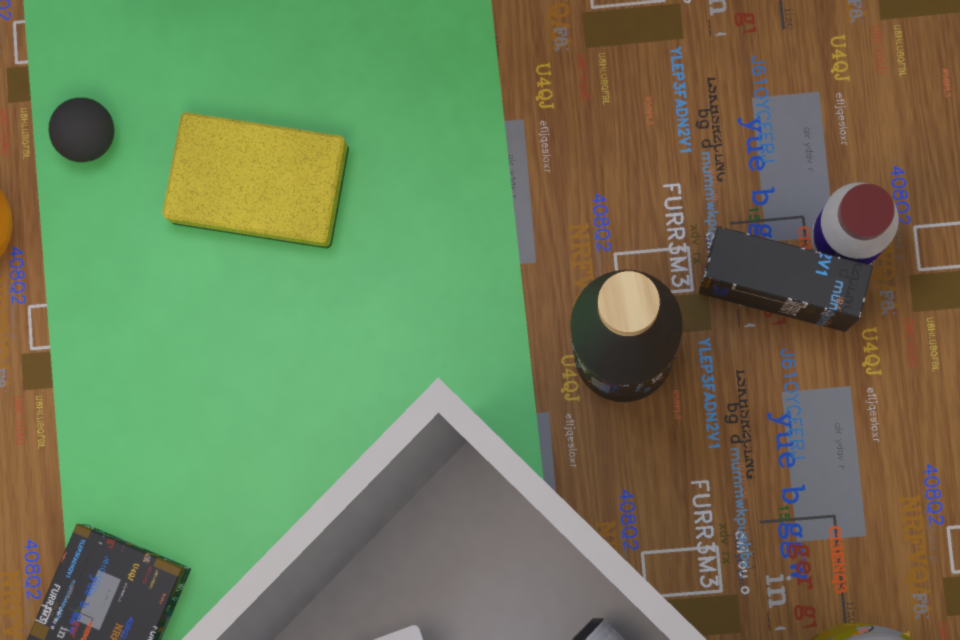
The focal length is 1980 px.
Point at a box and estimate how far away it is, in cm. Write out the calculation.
Pixel: (785, 279)
Edge pixels: (707, 259), (864, 300)
Size in the image = √((864 − 707)² + (300 − 259)²) = 162 px
Real size ≈ 9.2 cm
Distance = focal length × real size ÷ size in the image = 1980 × 9.2 ÷ 162 = 112.4 cm
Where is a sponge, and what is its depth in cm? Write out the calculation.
Pixel: (256, 180)
Edge pixels: (171, 166), (340, 193)
Size in the image = √((340 − 171)² + (193 − 166)²) = 171 px
Real size ≈ 10.4 cm
Distance = focal length × real size ÷ size in the image = 1980 × 10.4 ÷ 171 = 120.4 cm
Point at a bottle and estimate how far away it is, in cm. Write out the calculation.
Pixel: (856, 223)
Edge pixels: (821, 211), (895, 231)
Size in the image = √((895 − 821)² + (231 − 211)²) = 77 px
Real size ≈ 4.3 cm
Distance = focal length × real size ÷ size in the image = 1980 × 4.3 ÷ 77 = 110.6 cm
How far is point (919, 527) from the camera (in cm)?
117.1
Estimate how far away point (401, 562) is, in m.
1.184
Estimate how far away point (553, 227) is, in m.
1.207
